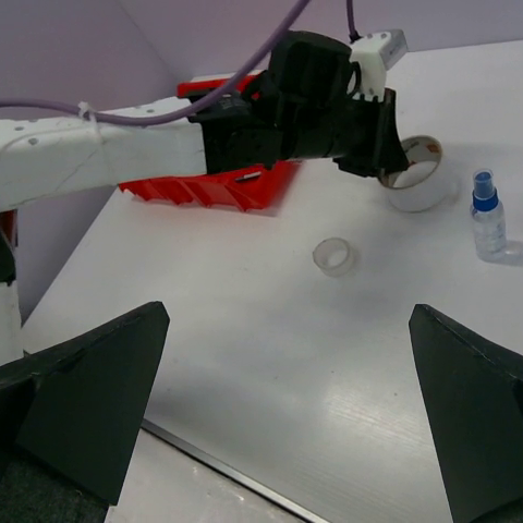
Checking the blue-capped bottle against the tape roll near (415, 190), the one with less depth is the blue-capped bottle.
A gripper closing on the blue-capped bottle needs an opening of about 3.0 cm.
